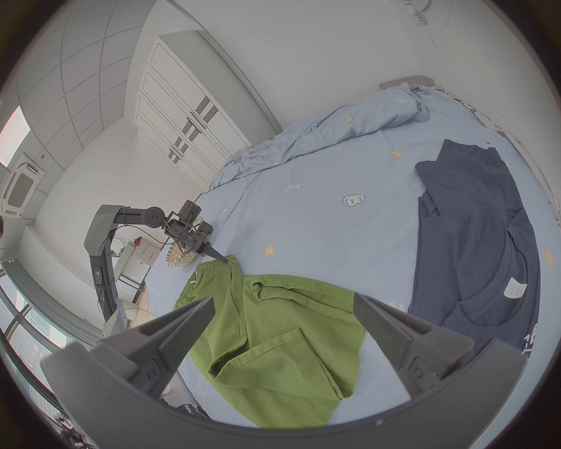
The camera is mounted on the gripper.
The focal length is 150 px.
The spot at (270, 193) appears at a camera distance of 22.4 inches.
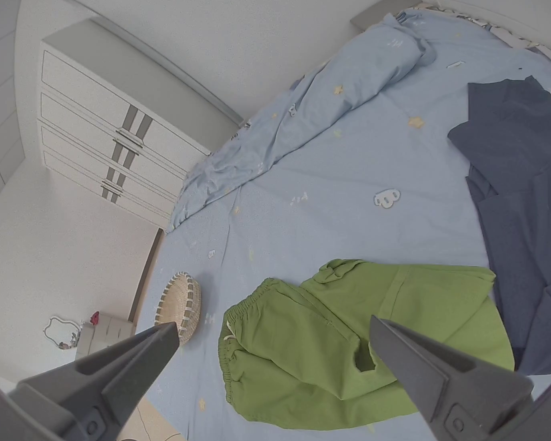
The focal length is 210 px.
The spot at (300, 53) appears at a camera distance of 46.8 inches.
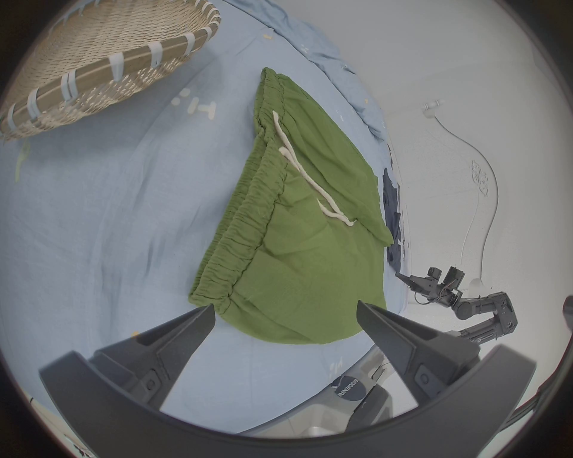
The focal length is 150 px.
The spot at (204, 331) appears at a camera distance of 2.8 inches.
